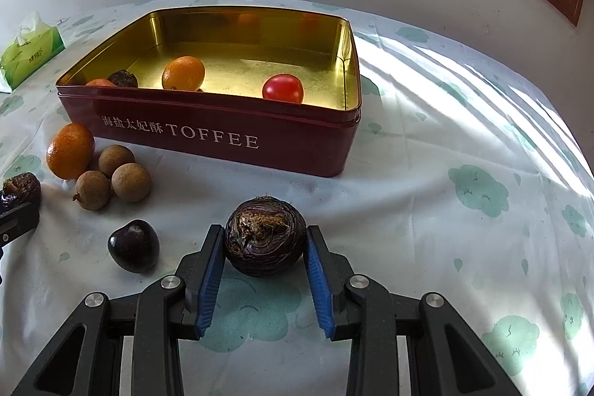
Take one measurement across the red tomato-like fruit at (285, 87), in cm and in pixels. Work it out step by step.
Actual span ≈ 2.9 cm
Edges: (264, 84), (303, 90)
Apparent span = √((303 - 264)² + (90 - 84)²) = 39 px
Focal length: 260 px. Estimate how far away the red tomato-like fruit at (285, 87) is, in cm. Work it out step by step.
Depth = focal length × actual span / apparent span = 260 × 2.9 / 39 = 19.3 cm
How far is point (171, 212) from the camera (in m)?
0.144
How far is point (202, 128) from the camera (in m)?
0.153
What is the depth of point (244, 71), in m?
0.244
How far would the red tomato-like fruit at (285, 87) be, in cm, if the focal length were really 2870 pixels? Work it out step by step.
Depth = focal length × actual span / apparent span = 2870 × 2.9 / 39 = 213.4 cm
